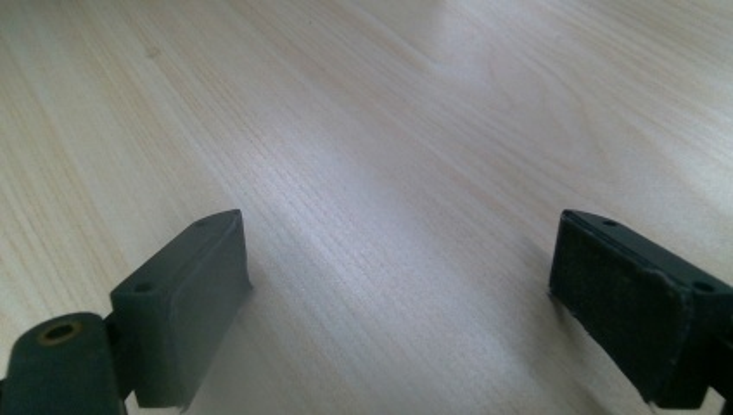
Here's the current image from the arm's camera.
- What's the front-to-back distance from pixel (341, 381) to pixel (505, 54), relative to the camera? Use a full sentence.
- The offset in depth of pixel (505, 54) relative to pixel (341, 381) is 5.3 cm.
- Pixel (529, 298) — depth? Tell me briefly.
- The distance from the camera to pixel (529, 298) is 10.1 cm.
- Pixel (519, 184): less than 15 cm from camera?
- Yes
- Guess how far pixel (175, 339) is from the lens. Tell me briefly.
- Pixel (175, 339) is at a depth of 6.2 cm.
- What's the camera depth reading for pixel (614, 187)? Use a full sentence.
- The distance between the camera and pixel (614, 187) comes out to 11.7 cm.
